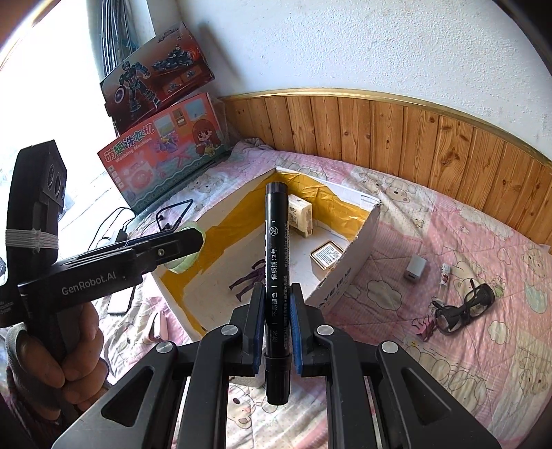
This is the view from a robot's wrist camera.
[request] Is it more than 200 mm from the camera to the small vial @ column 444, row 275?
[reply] Yes
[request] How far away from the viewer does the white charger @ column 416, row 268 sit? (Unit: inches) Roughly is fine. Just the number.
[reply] 12
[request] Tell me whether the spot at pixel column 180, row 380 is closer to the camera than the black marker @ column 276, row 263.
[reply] Yes
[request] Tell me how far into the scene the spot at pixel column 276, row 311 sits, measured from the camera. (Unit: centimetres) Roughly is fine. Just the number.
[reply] 11
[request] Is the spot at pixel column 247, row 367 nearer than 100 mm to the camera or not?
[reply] Yes
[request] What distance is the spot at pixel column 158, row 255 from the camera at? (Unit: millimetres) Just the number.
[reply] 126
